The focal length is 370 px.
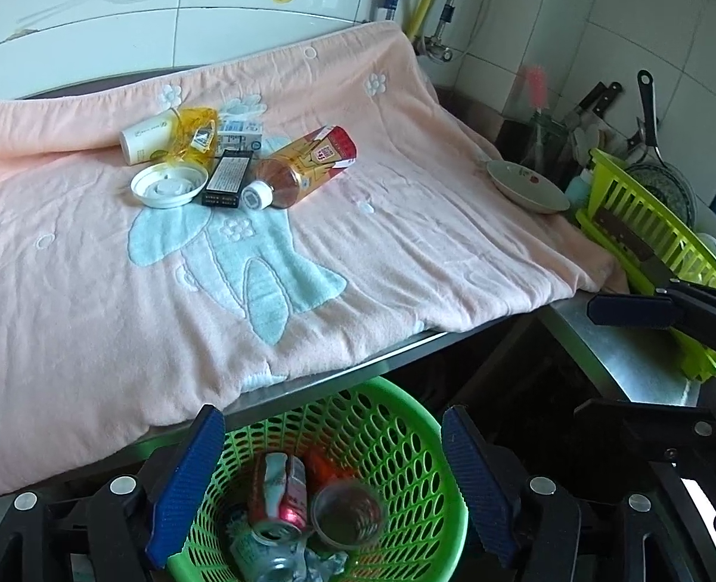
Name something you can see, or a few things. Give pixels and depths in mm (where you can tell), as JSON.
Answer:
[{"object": "yellow wrapper", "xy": [197, 132], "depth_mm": 389}, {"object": "dented red can", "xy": [280, 491], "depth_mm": 351}, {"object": "round white lid", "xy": [168, 183], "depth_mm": 396}, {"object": "clear plastic cup", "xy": [349, 512]}, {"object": "small carton", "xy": [241, 134], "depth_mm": 468}, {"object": "soft pink blanket", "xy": [92, 299], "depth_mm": 255}]

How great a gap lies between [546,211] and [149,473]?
694mm

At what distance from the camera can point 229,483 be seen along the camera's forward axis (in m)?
0.39

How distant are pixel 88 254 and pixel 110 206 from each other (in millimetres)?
91

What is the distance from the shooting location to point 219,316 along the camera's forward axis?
0.28m

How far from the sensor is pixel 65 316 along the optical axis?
0.769 feet

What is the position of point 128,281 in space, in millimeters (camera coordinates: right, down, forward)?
(-203, -11, 281)

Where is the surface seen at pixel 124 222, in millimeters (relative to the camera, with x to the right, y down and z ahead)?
(-250, -78, 336)

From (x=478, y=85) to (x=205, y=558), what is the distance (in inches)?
38.86

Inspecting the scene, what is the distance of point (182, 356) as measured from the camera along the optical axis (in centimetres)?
23.7

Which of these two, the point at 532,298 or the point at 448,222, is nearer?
the point at 532,298

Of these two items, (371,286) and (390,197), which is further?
(390,197)

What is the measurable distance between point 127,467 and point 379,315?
231 mm

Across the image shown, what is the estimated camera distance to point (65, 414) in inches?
6.90

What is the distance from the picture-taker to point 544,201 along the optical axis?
2.100 ft

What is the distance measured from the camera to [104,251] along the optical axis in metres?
0.30

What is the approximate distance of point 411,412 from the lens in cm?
34.0

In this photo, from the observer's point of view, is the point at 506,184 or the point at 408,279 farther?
the point at 506,184
